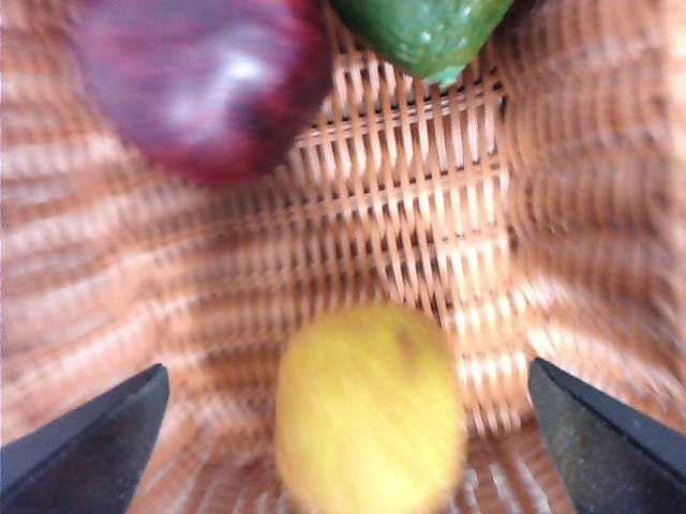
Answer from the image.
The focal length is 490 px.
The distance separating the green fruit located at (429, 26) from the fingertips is 85 mm.
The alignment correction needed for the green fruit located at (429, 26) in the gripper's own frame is 17 mm right and 81 mm up.
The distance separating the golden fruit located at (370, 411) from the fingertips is 15 mm.
